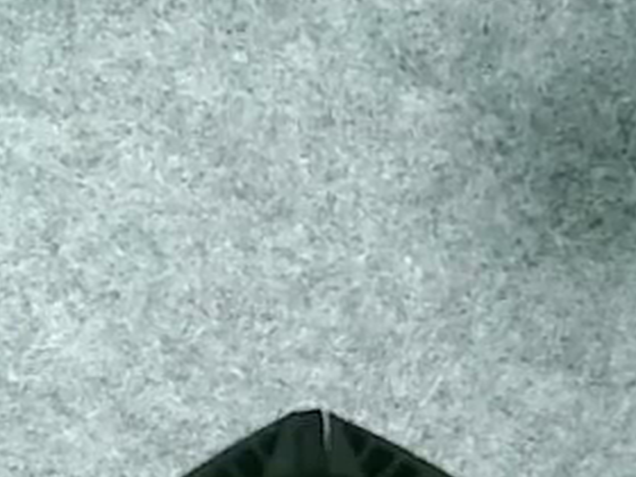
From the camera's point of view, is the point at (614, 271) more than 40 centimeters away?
no

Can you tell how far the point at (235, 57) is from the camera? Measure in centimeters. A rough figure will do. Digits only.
18

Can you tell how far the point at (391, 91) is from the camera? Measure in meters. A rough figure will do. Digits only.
0.18

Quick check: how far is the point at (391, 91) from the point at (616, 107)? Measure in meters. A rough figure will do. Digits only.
0.04

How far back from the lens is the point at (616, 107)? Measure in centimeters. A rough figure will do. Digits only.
17

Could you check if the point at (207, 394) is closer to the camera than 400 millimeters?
yes

